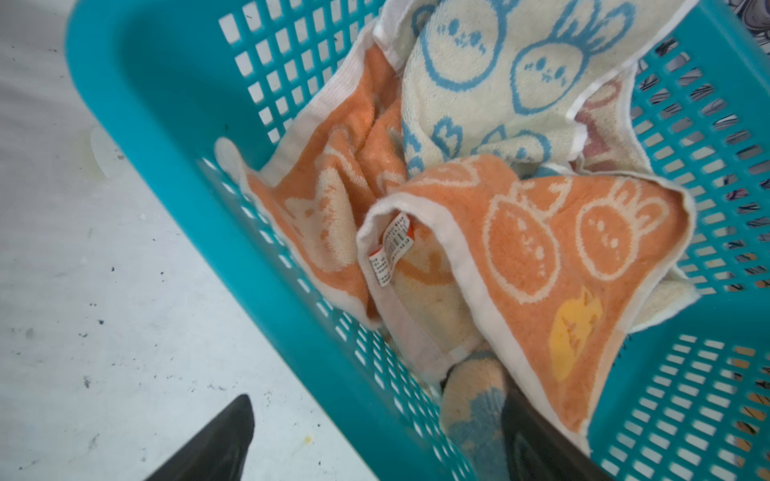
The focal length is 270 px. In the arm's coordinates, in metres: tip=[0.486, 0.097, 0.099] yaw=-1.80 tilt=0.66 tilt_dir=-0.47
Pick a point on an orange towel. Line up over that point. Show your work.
Orange towel: pixel (542, 250)
Going straight down, the gripper lands at: (374, 409)
Error right in the picture ≈ 0.080 m
Error up in the picture ≈ 0.057 m
Picture right, in the arm's axes = (cos(yaw), sin(yaw)) = (cos(-1.80), sin(-1.80)) = (-0.227, -0.974)
Picture up, in the arm's axes = (-sin(yaw), cos(yaw)) = (0.974, -0.227)
Move = error right * picture right + error up * picture up = 0.080 * (-0.227, -0.974) + 0.057 * (0.974, -0.227) = (0.037, -0.091) m
Goal = tip + move = (0.486, 0.097) + (0.037, -0.091) = (0.523, 0.006) m
Distance to move = sqrt(0.037^2 + (-0.091)^2) = 0.098 m
Lined up before the move (within 0.02 m)? 0.098 >= 0.02, so no
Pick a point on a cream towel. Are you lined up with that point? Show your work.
Cream towel: pixel (499, 83)
Going straight down, the gripper lands at: (374, 409)
Error right in the picture ≈ 0.080 m
Error up in the picture ≈ 0.154 m
Picture right, in the arm's axes = (cos(yaw), sin(yaw)) = (cos(-1.80), sin(-1.80)) = (-0.227, -0.974)
Picture up, in the arm's axes = (-sin(yaw), cos(yaw)) = (0.974, -0.227)
Move = error right * picture right + error up * picture up = 0.080 * (-0.227, -0.974) + 0.154 * (0.974, -0.227) = (0.132, -0.113) m
Goal = tip + move = (0.486, 0.097) + (0.132, -0.113) = (0.618, -0.016) m
Distance to move = sqrt(0.132^2 + (-0.113)^2) = 0.174 m
Lined up (within 0.02 m)? 0.174 >= 0.02, so no
